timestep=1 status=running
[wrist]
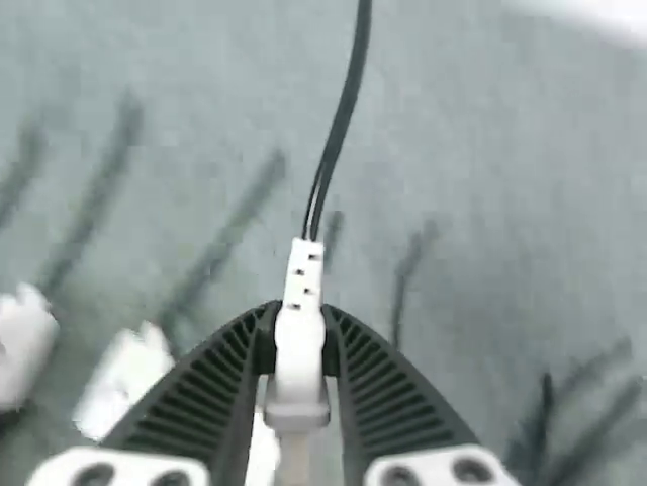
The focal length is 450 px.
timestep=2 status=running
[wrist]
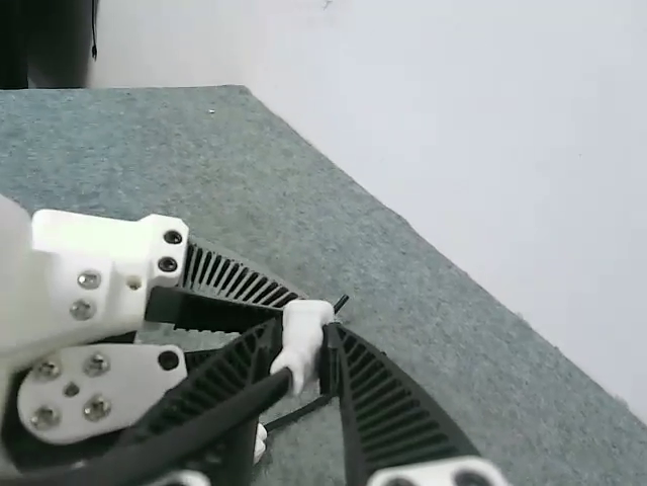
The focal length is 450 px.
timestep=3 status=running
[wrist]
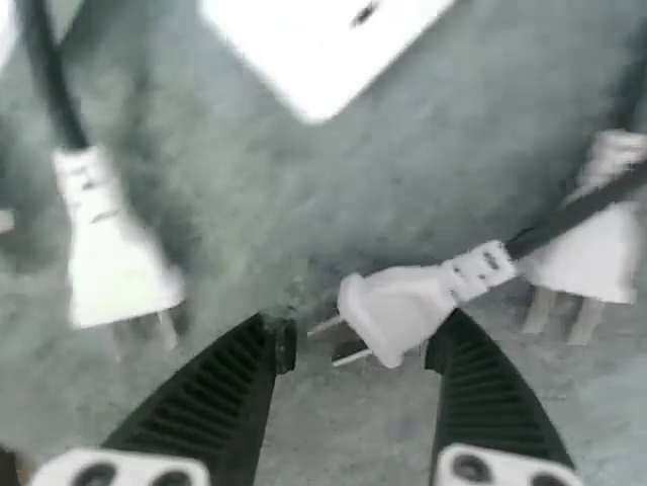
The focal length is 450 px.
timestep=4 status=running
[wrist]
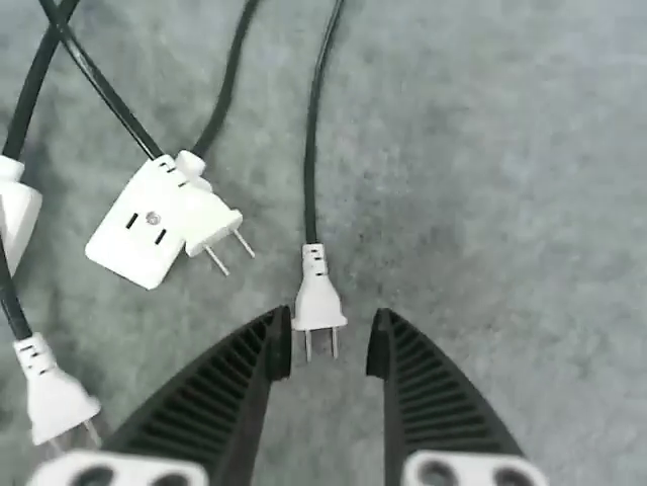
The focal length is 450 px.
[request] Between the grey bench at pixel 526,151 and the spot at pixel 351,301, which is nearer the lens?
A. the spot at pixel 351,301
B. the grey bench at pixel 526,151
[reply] A
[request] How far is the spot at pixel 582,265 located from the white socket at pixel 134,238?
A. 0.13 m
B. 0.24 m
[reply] B
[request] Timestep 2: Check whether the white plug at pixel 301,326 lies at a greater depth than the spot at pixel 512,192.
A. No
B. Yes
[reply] A
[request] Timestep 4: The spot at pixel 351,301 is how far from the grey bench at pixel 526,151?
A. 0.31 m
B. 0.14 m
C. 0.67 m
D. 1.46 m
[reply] B
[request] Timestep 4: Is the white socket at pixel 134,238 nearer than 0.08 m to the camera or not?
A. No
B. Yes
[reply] A
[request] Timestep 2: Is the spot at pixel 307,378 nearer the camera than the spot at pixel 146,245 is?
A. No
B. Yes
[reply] B
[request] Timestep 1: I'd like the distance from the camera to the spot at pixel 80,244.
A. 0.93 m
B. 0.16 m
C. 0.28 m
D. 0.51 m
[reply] C
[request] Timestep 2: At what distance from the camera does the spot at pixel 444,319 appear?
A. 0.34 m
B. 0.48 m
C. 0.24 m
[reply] B
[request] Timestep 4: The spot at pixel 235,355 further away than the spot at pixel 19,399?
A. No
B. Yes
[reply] A
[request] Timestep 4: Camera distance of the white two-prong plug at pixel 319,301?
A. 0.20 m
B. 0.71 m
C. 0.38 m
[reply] A
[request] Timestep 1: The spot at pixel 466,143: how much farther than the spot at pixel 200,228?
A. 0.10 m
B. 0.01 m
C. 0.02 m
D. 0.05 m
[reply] D
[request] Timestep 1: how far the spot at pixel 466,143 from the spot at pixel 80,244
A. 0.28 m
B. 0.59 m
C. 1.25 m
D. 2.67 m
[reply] A
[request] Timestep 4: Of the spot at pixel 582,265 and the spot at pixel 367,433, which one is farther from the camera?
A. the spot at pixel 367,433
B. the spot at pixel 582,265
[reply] B
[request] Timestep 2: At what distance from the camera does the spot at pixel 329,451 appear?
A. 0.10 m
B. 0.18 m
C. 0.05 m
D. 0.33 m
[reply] D
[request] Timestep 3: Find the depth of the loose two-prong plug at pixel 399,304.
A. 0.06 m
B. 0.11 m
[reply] B
